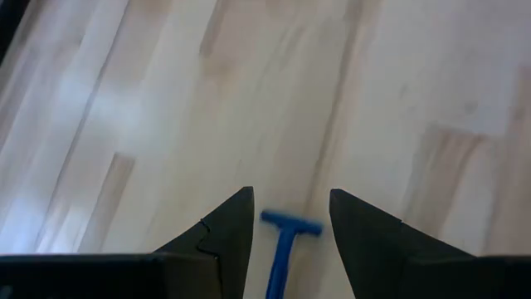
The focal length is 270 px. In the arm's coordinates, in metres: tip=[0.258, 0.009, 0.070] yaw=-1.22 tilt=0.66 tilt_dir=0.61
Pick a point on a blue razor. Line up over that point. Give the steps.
Blue razor: pixel (284, 242)
Where the gripper would land: (305, 211)
Offset right in the image: about -0.014 m
Offset up in the image: about -0.020 m
Image right, in the arm's axes = (cos(yaw), sin(yaw)) = (cos(-1.22), sin(-1.22)) = (0.344, -0.939)
Image up, in the arm's axes = (-sin(yaw), cos(yaw)) = (0.939, 0.344)
Move = offset right * image right + offset up * image up = -0.014 * (0.344, -0.939) + (-0.020) * (0.939, 0.344) = (-0.024, 0.006) m
Target = tip + move = (0.258, 0.009) + (-0.024, 0.006) = (0.234, 0.015) m
Length of the move = sqrt((-0.024)^2 + 0.006^2) = 0.025 m
Already lined up (within 0.02 m)? 0.025 >= 0.02, so no
